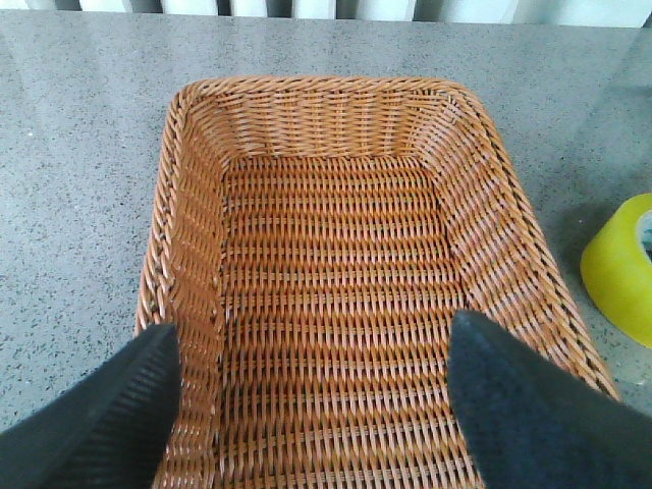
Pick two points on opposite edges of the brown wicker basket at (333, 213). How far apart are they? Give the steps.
Physical size ≈ 24.4 cm
Opposite edges: (142, 281), (563, 283)
Apparent size = √((563 - 142)² + (283 - 281)²) = 421 px
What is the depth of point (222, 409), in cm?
29.0
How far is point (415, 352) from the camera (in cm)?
32.1
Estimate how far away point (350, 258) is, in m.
0.364
